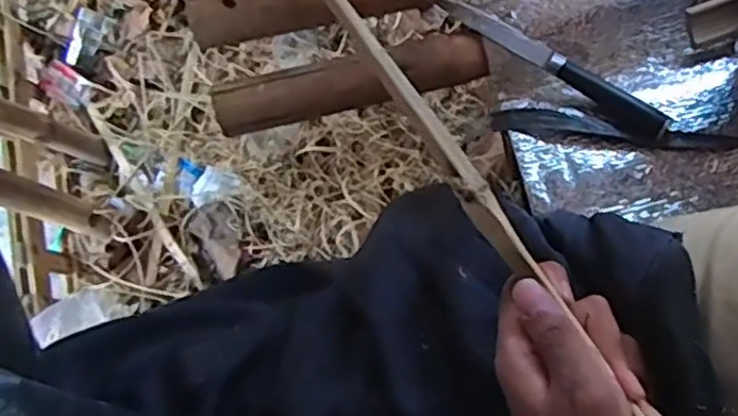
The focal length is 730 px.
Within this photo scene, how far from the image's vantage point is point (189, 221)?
1133 millimetres

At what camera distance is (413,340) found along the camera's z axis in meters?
0.46

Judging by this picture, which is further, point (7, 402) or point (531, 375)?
point (7, 402)

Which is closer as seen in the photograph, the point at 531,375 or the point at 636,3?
the point at 531,375

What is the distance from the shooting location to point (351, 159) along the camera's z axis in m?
1.11

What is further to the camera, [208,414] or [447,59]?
[447,59]

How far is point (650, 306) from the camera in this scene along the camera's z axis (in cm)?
38.2

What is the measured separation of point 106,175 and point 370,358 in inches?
35.21

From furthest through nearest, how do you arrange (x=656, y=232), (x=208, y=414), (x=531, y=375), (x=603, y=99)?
(x=603, y=99)
(x=208, y=414)
(x=656, y=232)
(x=531, y=375)

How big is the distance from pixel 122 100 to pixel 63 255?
0.855 ft

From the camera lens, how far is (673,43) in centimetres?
58.0

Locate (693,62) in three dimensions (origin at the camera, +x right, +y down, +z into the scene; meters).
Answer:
(0.268, -0.121, 0.566)

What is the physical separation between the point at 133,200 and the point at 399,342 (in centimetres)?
81.7

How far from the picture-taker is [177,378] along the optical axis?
0.54m

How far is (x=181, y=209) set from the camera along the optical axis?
1139 millimetres

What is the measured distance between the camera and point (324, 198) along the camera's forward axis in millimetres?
1085

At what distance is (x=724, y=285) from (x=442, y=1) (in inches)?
13.68

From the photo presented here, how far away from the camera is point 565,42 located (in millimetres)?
592

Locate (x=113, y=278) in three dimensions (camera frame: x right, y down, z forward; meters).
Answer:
(-0.361, 0.101, 1.116)

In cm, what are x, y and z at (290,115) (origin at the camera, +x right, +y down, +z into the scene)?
(-6.2, -7.7, 62.1)

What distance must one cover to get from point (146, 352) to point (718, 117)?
473 mm

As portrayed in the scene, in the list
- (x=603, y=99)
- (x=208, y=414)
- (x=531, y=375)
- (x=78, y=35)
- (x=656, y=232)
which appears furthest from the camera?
(x=78, y=35)

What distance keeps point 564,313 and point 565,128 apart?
9.30 inches
